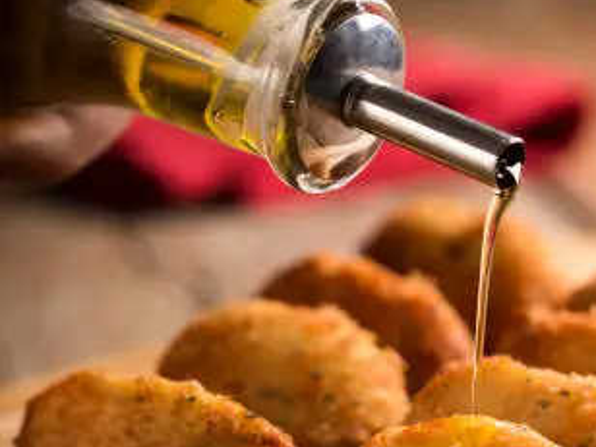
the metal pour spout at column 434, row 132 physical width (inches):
0.4
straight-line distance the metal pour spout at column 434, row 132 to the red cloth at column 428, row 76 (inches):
22.4
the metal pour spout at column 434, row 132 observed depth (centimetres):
67.5
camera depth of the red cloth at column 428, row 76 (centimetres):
124.1
